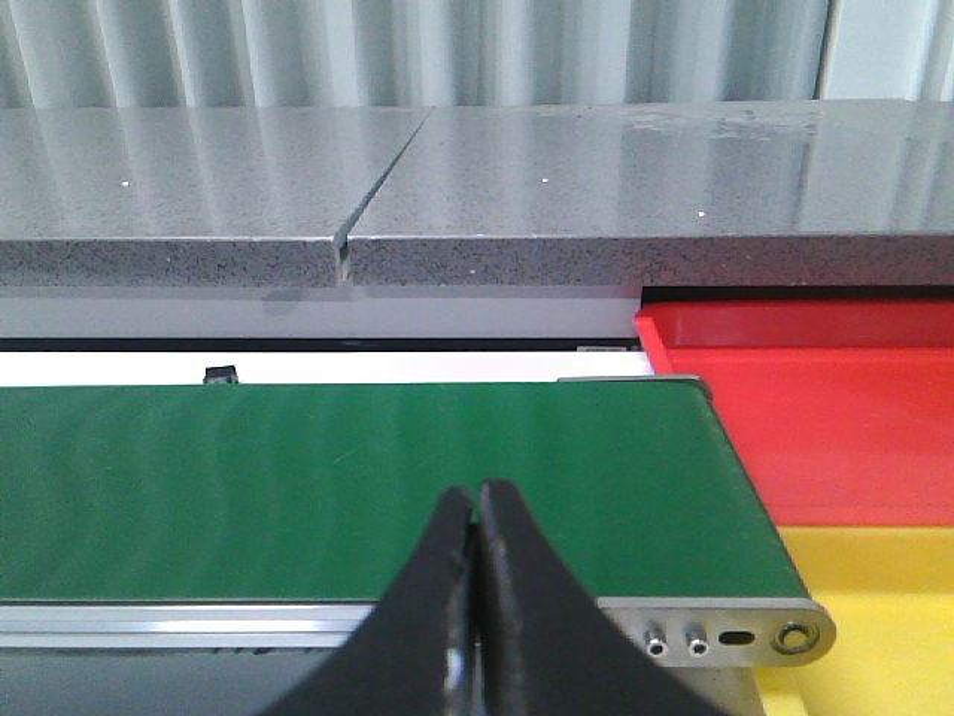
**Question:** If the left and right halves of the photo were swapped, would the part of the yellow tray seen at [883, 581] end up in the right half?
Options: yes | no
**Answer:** no

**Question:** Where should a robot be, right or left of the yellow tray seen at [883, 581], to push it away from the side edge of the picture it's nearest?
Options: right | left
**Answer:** right

